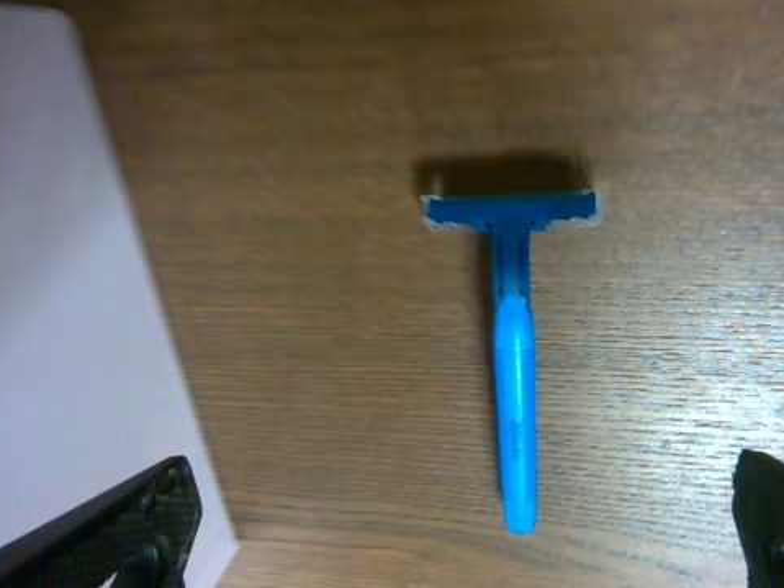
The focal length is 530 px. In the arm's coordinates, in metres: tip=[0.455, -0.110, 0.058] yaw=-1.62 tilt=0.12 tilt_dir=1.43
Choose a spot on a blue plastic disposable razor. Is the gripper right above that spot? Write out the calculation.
Blue plastic disposable razor: pixel (509, 217)
Going straight down, the gripper lands at: (479, 322)
Error right in the image ≈ 0.007 m
Error up in the image ≈ 0.035 m
Image right, in the arm's axes = (cos(yaw), sin(yaw)) = (cos(-1.62), sin(-1.62)) = (-0.049, -0.999)
Image up, in the arm's axes = (-sin(yaw), cos(yaw)) = (0.999, -0.049)
Move = error right × image right + error up × image up = 0.007 × (-0.049, -0.999) + 0.035 × (0.999, -0.049) = (0.035, -0.009) m
Goal = tip + move = (0.455, -0.110) + (0.035, -0.009) = (0.490, -0.119) m
Length of the move = √(0.035² + (-0.009)²) = 0.036 m
Lined up (within 0.02 m)? 0.036 ≥ 0.02, so no
